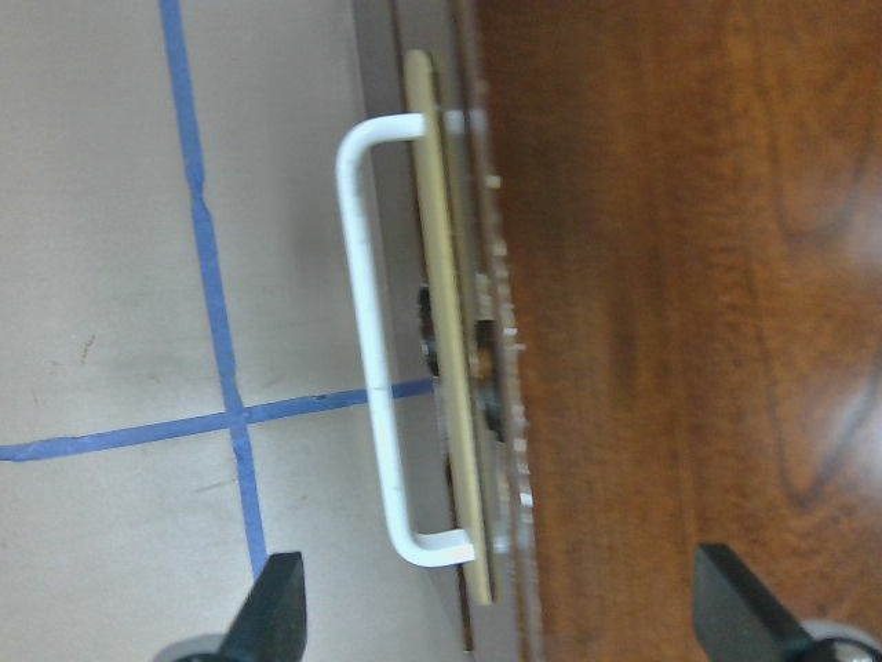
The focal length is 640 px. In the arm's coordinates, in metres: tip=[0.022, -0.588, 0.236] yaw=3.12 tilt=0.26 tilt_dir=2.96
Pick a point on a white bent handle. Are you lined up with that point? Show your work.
White bent handle: pixel (448, 548)
Where the gripper would land: (366, 371)
Gap right in the picture: about 0.008 m
Gap up in the picture: about -0.035 m
Picture right, in the arm's axes = (cos(yaw), sin(yaw)) = (cos(3.12), sin(3.12)) = (-1.000, 0.022)
Picture up, in the arm's axes = (-sin(yaw), cos(yaw)) = (-0.022, -1.000)
Move = gap right * picture right + gap up * picture up = 0.008 * (-1.000, 0.022) + (-0.035) * (-0.022, -1.000) = (-0.007, 0.035) m
New position = tip + move = (0.022, -0.588) + (-0.007, 0.035) = (0.015, -0.553) m
Distance to move = sqrt((-0.007)^2 + 0.035^2) = 0.036 m
Lined up (within 0.02 m)? 0.036 >= 0.02, so no
